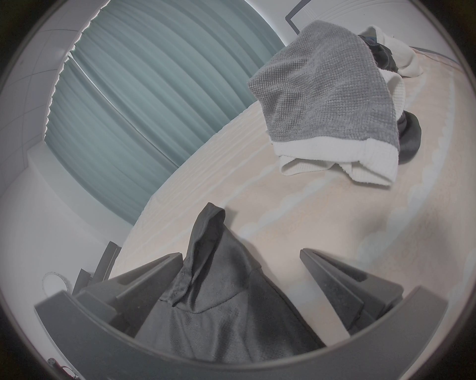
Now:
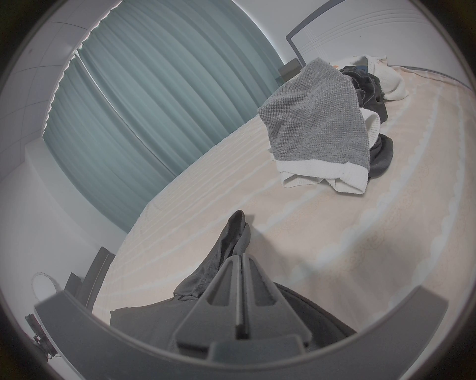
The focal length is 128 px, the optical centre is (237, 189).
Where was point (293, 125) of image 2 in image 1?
[292, 96]
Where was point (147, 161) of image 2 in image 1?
[149, 154]
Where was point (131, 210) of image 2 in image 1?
[137, 204]
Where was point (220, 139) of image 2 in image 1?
[221, 127]
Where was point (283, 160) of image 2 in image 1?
[282, 141]
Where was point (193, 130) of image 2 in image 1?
[193, 120]
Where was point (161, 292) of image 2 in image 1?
hidden
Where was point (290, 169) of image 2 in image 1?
[291, 152]
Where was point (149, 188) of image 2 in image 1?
[153, 181]
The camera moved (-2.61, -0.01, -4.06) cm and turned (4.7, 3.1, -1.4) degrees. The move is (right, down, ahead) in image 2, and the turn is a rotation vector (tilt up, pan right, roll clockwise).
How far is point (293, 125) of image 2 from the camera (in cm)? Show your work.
In image 1: (292, 96)
Lens distortion: too large to triangulate
Estimated depth ≈ 18.7 cm
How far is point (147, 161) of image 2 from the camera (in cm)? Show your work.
In image 1: (149, 154)
Lens distortion: too large to triangulate
Estimated depth ≈ 129.1 cm
